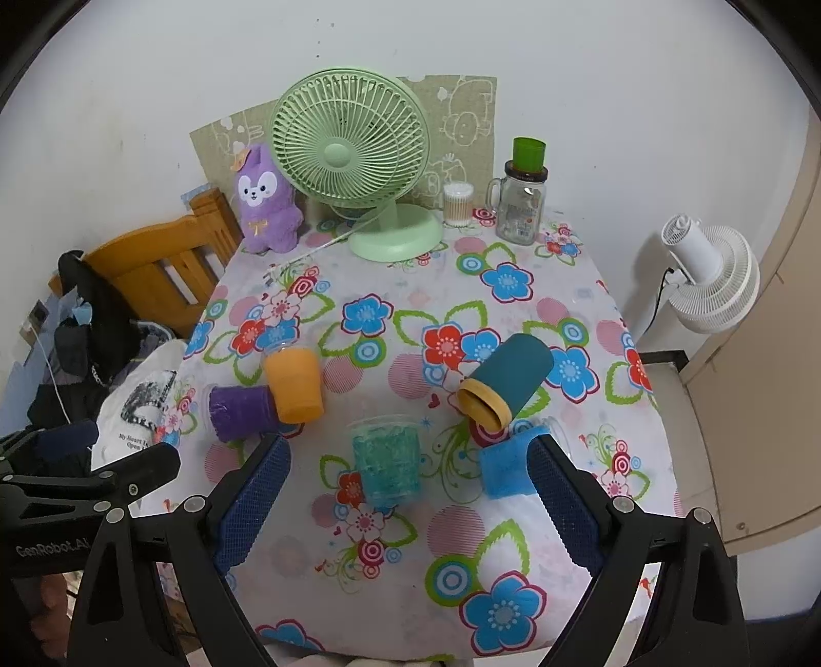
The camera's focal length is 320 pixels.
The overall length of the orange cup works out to 3.5 inches.
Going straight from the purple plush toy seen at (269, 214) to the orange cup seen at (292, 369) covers 13.6 inches.
